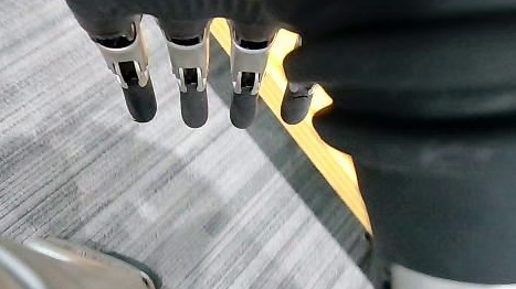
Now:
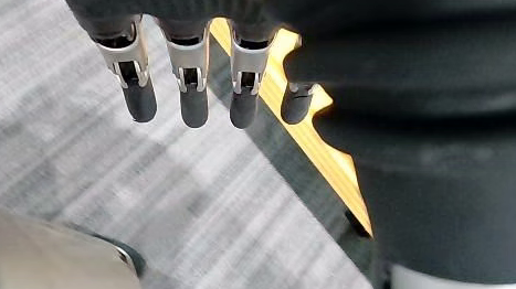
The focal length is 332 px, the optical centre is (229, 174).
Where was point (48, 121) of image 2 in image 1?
[70, 140]
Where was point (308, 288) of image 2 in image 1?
out of view
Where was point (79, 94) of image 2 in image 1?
[100, 113]
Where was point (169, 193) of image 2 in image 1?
[186, 211]
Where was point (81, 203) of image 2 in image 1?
[99, 220]
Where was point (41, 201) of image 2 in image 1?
[62, 218]
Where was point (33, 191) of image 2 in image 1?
[54, 207]
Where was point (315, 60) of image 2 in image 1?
on the gripper
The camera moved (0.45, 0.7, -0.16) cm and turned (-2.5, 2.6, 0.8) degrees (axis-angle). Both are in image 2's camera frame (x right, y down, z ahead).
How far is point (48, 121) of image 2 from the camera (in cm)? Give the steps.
In image 1: (70, 140)
Lens distortion: small
Corrected for the turn = (70, 140) rotated by (2.5, -2.6, -0.8) degrees = (50, 127)
Disparity in y = 127 - 121 = 6 px, too small to triangulate
Estimated depth ≈ 49.4 cm
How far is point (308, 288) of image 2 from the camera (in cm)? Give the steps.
In image 1: out of view, so can't triangulate
Estimated depth ≈ 60.2 cm
